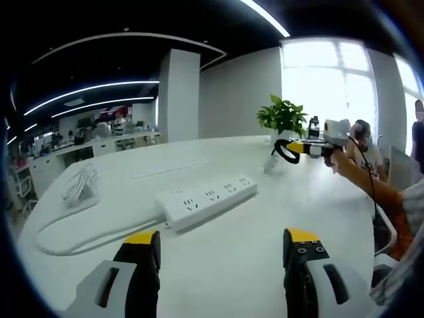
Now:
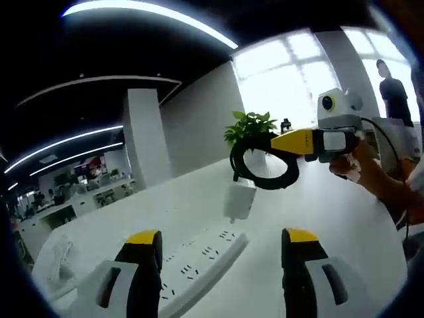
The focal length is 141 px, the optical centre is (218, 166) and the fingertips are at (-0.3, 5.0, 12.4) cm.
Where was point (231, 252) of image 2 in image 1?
[232, 201]
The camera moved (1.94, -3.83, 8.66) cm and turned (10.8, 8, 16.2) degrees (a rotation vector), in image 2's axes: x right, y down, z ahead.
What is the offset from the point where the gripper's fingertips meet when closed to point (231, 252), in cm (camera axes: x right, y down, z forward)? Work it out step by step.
Same point in image 1: (232, 201)
Lens distortion: too large to triangulate
Estimated depth ~ 19.0 cm
Right of the camera ~ 2.1 cm
Down from the camera ~ 13.6 cm
Offset = (right, down, depth) - fingertips = (2.1, 13.6, 19.0) - (-0.3, 5.0, 12.4) = (2.4, 8.6, 6.6) cm
Would closing now pinch that exact spot? no
